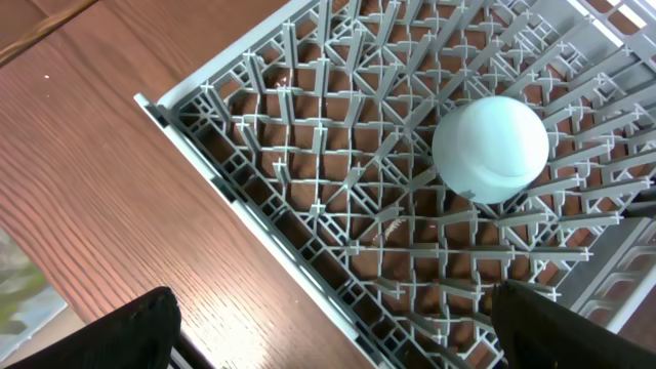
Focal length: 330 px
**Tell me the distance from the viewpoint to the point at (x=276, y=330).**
14.5 inches

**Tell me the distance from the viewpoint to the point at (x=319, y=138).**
15.5 inches

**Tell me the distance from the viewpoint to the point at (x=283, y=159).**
15.6 inches

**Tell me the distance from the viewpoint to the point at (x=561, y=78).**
17.6 inches

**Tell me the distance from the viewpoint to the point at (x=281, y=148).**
15.5 inches

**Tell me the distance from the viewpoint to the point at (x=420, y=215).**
15.7 inches

